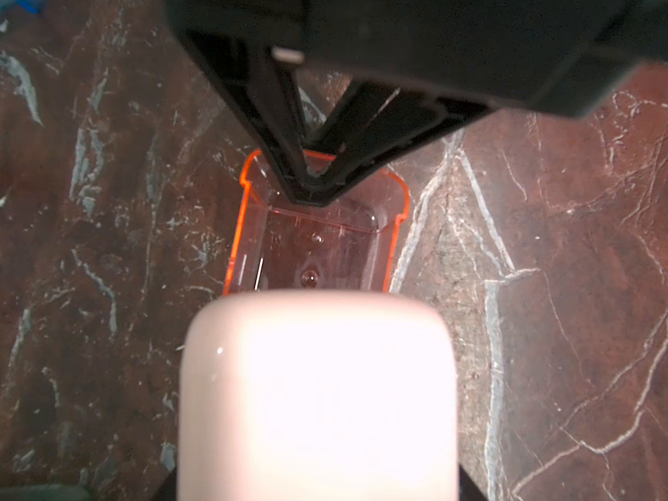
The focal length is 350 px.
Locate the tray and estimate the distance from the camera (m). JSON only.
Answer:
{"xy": [314, 243], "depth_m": 0.146}

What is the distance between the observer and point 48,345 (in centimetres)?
13.5

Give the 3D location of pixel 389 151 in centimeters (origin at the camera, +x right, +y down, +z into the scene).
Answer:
(1.5, -2.6, 9.9)

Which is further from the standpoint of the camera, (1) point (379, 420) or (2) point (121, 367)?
(2) point (121, 367)

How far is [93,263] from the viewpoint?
0.140 metres

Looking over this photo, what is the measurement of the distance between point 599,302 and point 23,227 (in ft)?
0.785

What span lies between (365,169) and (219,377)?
0.070 metres

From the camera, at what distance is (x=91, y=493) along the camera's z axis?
0.130 m

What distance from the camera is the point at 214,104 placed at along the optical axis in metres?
0.150

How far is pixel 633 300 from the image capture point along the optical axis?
0.150m

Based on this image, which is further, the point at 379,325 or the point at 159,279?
the point at 159,279

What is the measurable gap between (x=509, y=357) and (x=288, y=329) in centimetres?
11.5

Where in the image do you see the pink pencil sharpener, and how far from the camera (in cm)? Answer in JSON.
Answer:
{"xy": [316, 429], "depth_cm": 6.1}

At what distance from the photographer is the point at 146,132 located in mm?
147

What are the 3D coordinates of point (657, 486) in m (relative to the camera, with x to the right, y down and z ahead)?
(0.124, 0.085, 0.142)

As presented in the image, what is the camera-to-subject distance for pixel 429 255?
0.148 m

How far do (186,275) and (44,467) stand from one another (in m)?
0.087

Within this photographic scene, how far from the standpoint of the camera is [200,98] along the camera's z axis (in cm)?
15.0
